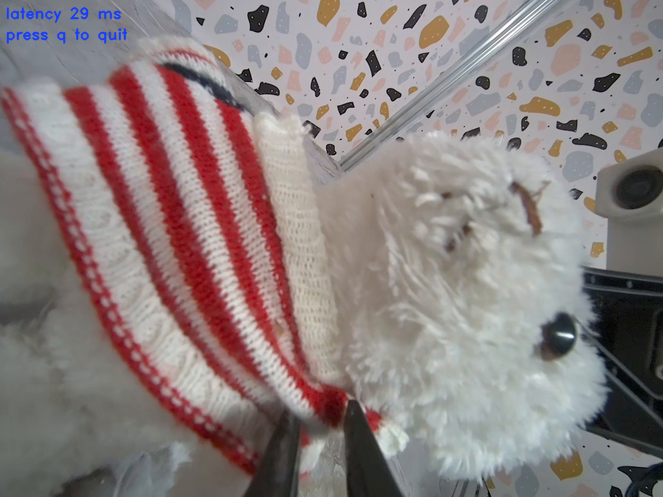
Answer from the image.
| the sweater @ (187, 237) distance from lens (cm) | 7.7 |
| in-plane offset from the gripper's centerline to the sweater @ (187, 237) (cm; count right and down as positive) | [-3.6, -5.9] |
